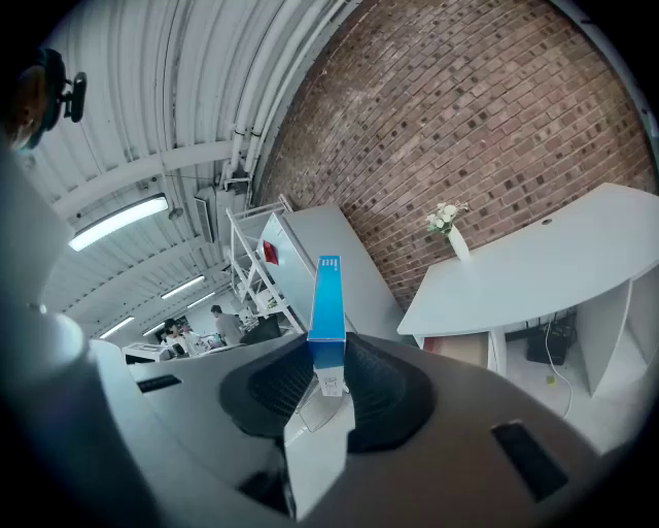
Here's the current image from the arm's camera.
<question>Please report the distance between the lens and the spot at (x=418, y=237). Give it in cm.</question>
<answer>The depth is 94.4 cm.</answer>
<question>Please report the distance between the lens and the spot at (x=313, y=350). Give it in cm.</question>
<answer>The depth is 9.4 cm.</answer>
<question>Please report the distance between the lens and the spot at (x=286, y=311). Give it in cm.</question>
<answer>The depth is 121.2 cm.</answer>
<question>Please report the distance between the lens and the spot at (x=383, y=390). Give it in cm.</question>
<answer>The depth is 6.0 cm.</answer>
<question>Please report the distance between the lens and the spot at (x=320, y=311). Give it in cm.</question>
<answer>The depth is 10.3 cm.</answer>
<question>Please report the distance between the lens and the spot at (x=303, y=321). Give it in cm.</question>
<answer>The depth is 116.7 cm.</answer>
